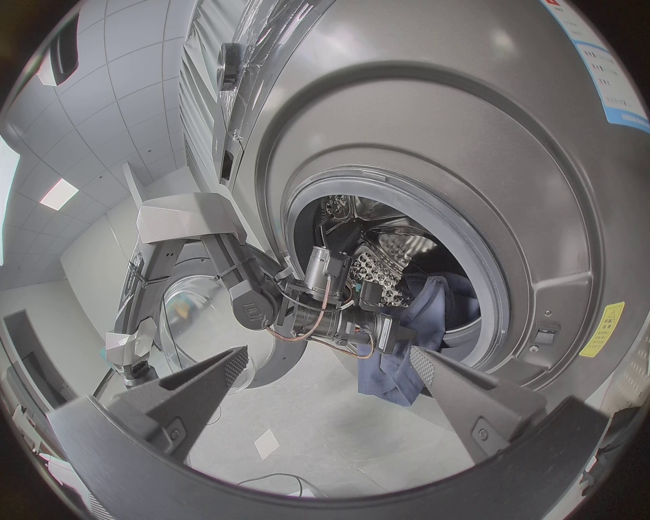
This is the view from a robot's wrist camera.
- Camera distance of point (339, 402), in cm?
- 51.5 centimetres
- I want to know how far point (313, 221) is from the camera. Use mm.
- 294 millimetres
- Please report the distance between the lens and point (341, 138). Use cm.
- 11.9 centimetres
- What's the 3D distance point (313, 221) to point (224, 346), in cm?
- 38.8 centimetres
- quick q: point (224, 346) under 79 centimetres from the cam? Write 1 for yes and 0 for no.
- 1
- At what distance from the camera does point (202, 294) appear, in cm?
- 33.6 centimetres
